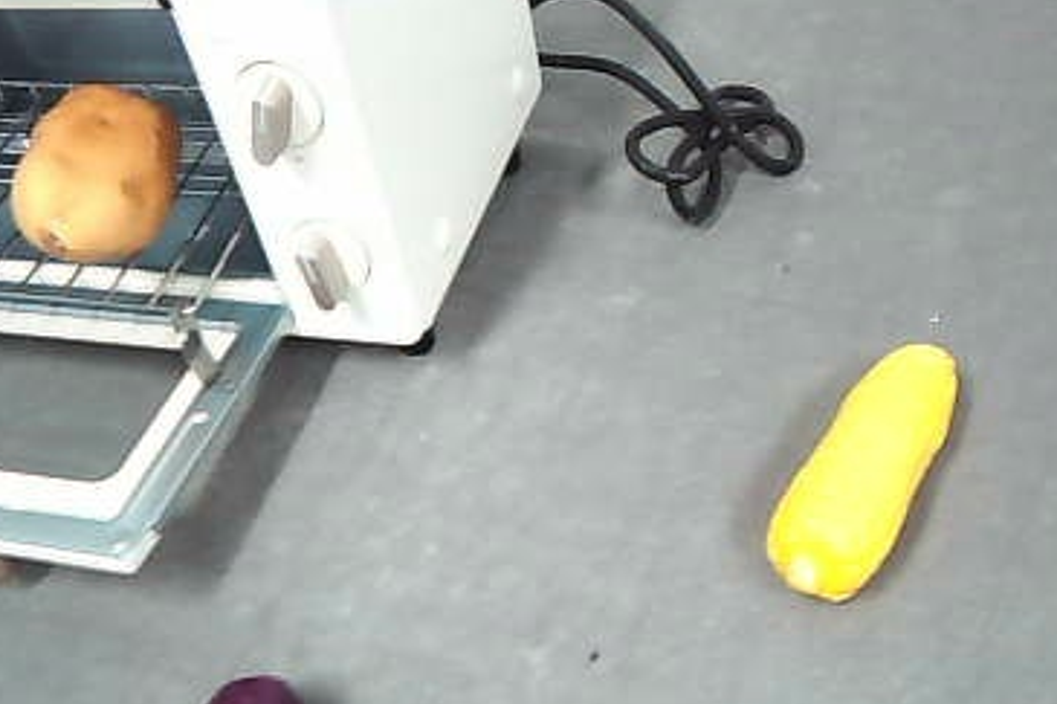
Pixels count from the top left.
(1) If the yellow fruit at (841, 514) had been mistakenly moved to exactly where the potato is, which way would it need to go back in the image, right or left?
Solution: right
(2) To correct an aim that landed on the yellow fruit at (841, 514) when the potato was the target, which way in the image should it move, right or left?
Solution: left
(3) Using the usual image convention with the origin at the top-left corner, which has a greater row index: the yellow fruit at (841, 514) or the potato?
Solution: the yellow fruit
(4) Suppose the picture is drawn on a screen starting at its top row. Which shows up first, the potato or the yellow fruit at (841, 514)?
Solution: the potato
